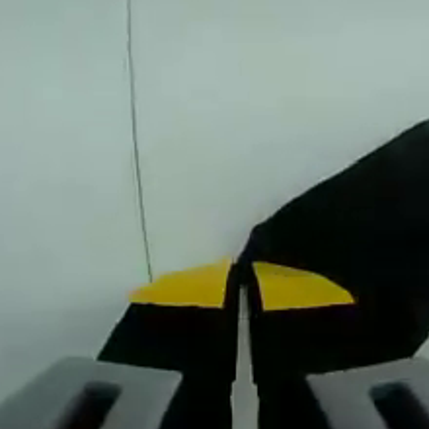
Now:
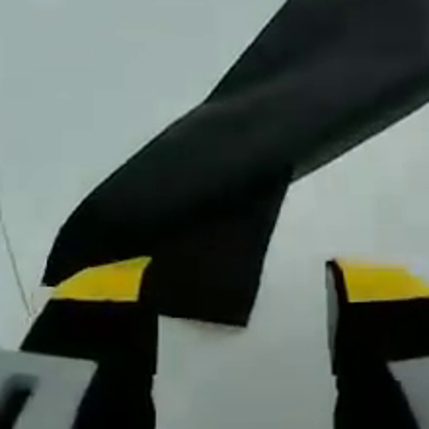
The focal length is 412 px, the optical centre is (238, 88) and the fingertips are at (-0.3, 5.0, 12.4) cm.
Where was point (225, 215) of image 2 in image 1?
[421, 242]
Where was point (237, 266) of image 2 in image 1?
[417, 310]
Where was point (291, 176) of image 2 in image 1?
out of view
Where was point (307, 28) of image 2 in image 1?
out of view
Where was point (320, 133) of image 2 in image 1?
out of view
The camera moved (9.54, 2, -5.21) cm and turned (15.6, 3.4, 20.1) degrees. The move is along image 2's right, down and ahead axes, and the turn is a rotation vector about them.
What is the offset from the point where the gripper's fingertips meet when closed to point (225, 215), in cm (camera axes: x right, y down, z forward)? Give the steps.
Match in image 1: (421, 242)
Lens distortion: too large to triangulate
Depth: about 16.5 cm
Right of the camera: about -0.5 cm
Down from the camera: about 5.3 cm
Offset = (right, down, depth) - fingertips = (-0.5, 5.3, 16.5) - (-0.3, 5.0, 12.4) = (-0.2, 0.3, 4.1) cm
Would closing now pinch that exact spot? no
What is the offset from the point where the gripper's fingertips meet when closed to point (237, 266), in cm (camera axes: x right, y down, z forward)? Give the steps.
Match in image 1: (417, 310)
Lens distortion: too large to triangulate
Depth: about 15.3 cm
Right of the camera: about 0.0 cm
Down from the camera: about 7.1 cm
Offset = (right, down, depth) - fingertips = (0.0, 7.1, 15.3) - (-0.3, 5.0, 12.4) = (0.3, 2.1, 2.9) cm
Would closing now pinch that exact spot? no
